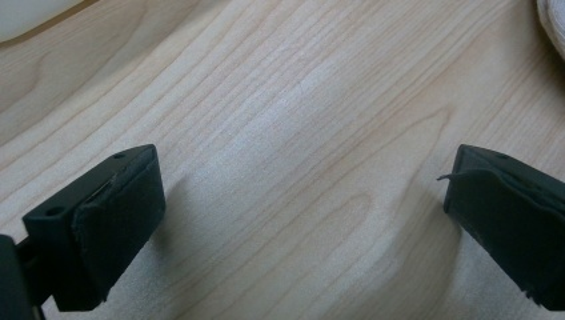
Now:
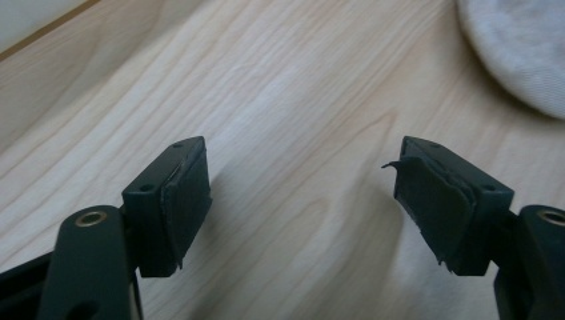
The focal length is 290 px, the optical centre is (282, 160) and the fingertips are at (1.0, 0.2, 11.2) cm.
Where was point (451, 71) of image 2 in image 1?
[519, 68]
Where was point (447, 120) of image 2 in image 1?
[512, 121]
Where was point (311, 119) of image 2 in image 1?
[359, 107]
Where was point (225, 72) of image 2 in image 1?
[271, 52]
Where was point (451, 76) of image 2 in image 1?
[519, 73]
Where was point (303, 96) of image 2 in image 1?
[352, 83]
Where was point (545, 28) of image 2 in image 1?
out of view
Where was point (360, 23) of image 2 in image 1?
[419, 10]
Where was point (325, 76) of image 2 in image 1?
[377, 64]
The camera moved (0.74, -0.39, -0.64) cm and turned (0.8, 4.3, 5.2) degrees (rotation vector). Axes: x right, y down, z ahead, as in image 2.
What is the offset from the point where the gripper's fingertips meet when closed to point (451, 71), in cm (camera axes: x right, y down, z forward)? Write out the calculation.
In image 1: (519, 68)
Lens distortion: small
With the camera's turn undone = (519, 68) rotated by (-0.8, -4.3, -5.2) degrees = (475, 58)
Shift in x = 475 - 451 = 24 px
Pixels from centre = 475 - 282 = 193 px
Depth = (focal length * move right - pixels from centre * move ahead) / shift = (290 * 0.74 - 193 * (-0.64)) / 24 = (214.6 - (-123.52)) / 24 = 338.12 / 24 = 14.1 cm
Right of the camera = (x - centre x) * depth / focal length = (451 - 282) * 14.1 / 290 = 8.2 cm
Down from the camera = (y - centre y) * depth / focal length = (71 - 160) * 14.1 / 290 = -4.3 cm
From the fingertips = (right, down, depth) - fingertips = (8.2, -4.3, 14.1) - (1.0, 0.2, 11.2) = (7.2, -4.5, 2.9) cm
Between the fingers? no
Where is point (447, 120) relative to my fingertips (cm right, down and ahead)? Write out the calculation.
In image 1: (512, 121)
Lens distortion: small
With the camera's turn undone = (512, 121) rotated by (-0.8, -4.3, -5.2) degrees = (474, 108)
Shift in x = 474 - 447 = 27 px
Pixels from centre = 474 - 282 = 192 px
Depth = (focal length * move right - pixels from centre * move ahead) / shift = (290 * 0.74 - 192 * (-0.64)) / 27 = (214.6 - (-122.88)) / 27 = 337.48 / 27 = 12.5 cm
Right of the camera = (x - centre x) * depth / focal length = (447 - 282) * 12.5 / 290 = 7.1 cm
Down from the camera = (y - centre y) * depth / focal length = (120 - 160) * 12.5 / 290 = -1.7 cm
From the fingertips = (right, down, depth) - fingertips = (7.1, -1.7, 12.5) - (1.0, 0.2, 11.2) = (6.1, -1.9, 1.3) cm
Between the fingers? no
